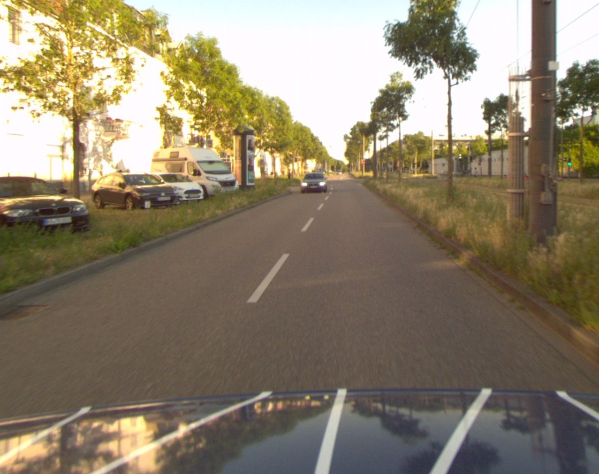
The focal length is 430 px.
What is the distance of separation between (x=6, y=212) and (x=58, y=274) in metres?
3.05

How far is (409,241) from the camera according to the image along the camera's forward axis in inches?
391

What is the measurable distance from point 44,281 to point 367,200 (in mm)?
17972

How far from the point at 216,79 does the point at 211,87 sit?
447 cm

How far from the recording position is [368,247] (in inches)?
369

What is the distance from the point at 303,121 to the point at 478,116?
34.1 meters

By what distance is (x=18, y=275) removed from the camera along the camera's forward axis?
22.1ft

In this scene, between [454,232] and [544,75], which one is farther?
[454,232]

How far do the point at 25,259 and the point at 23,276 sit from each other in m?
0.97

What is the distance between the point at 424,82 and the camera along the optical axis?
14.1 meters

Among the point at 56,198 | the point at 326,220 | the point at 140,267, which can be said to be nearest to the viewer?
the point at 140,267

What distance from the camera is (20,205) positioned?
32.1 feet

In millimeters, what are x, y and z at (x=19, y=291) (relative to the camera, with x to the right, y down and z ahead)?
(-3716, 675, 6389)

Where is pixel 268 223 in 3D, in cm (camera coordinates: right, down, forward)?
(-88, -47, 1390)

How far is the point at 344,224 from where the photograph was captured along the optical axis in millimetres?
13291

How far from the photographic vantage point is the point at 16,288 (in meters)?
6.55

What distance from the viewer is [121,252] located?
860 cm

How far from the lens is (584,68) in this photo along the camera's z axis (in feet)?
74.8

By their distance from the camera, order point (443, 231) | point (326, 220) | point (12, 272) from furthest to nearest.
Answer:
point (326, 220)
point (443, 231)
point (12, 272)

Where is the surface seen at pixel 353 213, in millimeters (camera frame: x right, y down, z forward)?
(2127, -892, 15840)

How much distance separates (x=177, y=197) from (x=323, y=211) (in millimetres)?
5636

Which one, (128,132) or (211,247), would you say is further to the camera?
(128,132)

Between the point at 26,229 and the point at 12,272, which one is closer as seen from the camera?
the point at 12,272
